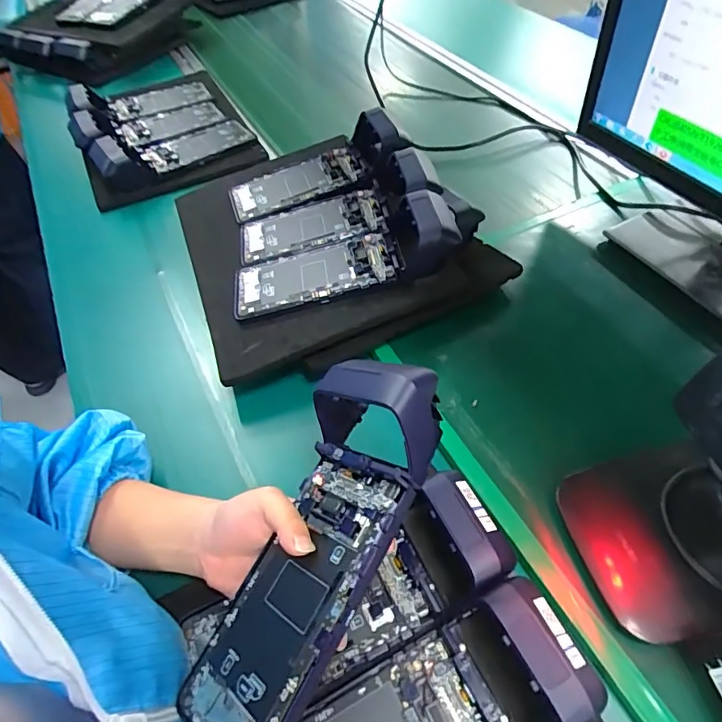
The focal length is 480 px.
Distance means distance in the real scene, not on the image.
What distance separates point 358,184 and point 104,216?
349mm

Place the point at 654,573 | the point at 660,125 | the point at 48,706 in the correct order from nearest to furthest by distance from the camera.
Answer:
1. the point at 48,706
2. the point at 654,573
3. the point at 660,125

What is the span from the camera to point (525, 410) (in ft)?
1.424

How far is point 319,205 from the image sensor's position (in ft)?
1.815

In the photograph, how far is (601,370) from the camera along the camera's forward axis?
467 mm

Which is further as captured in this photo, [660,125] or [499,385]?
[660,125]

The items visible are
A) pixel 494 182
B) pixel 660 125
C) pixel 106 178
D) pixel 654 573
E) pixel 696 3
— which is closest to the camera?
pixel 654 573

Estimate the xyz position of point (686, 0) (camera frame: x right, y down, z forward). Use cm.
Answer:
(28.8, -31.9, 42.8)

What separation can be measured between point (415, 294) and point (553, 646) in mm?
292

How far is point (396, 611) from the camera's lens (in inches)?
12.84

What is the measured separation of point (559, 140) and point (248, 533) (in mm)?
757

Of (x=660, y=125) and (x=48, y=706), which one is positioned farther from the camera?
(x=660, y=125)

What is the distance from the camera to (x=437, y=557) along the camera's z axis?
0.365 meters

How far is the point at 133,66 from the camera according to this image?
895 millimetres

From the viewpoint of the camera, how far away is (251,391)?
18.45 inches

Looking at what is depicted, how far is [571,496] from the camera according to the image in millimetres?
368

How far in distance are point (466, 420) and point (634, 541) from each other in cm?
15.0

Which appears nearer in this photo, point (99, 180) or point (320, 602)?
point (320, 602)

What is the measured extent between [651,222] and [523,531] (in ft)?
1.429

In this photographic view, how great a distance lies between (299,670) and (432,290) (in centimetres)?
32.6

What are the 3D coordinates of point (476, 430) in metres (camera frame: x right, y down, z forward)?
(0.099, 0.059, 0.416)

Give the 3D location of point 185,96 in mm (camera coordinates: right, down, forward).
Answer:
(-278, -419, 767)

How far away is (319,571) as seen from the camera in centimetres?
26.7
